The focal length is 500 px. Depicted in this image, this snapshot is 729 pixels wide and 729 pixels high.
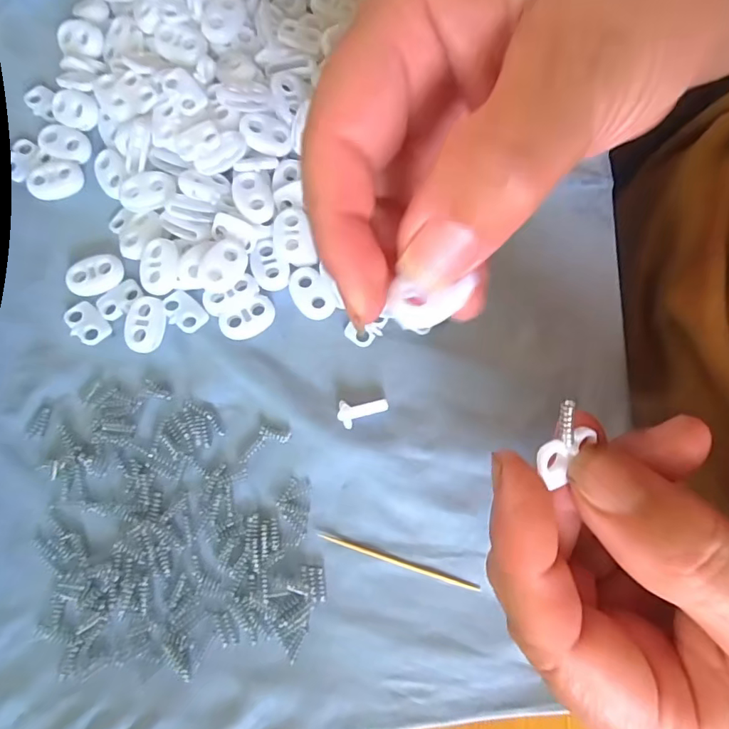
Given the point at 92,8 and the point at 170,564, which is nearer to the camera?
the point at 170,564

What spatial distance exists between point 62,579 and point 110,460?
43 millimetres

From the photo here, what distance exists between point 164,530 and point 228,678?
5.6 cm

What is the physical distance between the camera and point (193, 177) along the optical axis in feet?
0.653

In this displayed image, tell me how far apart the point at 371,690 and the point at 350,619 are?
0.077 ft

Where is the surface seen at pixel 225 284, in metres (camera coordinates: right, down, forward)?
(-0.054, -0.031, 0.193)

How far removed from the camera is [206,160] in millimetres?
196

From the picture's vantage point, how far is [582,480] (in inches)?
4.56

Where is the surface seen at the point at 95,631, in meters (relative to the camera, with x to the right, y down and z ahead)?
(-0.094, 0.094, 0.175)

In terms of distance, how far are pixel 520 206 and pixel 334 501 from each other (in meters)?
0.128

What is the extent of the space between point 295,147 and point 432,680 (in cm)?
21.0

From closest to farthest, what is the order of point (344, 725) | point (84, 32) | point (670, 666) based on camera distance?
point (670, 666) < point (344, 725) < point (84, 32)

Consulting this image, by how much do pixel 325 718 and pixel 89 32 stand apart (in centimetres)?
28.6

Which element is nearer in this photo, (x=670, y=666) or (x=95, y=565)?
(x=670, y=666)

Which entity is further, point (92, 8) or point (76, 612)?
point (92, 8)

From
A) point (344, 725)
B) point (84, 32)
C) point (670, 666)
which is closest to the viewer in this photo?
point (670, 666)

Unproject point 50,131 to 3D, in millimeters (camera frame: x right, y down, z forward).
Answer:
(-134, -100, 212)

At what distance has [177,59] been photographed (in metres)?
0.207

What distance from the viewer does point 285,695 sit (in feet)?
0.562

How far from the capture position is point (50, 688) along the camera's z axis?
0.171 metres

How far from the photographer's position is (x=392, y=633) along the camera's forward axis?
177 mm

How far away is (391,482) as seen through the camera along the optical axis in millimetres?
187

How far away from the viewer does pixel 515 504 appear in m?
0.108
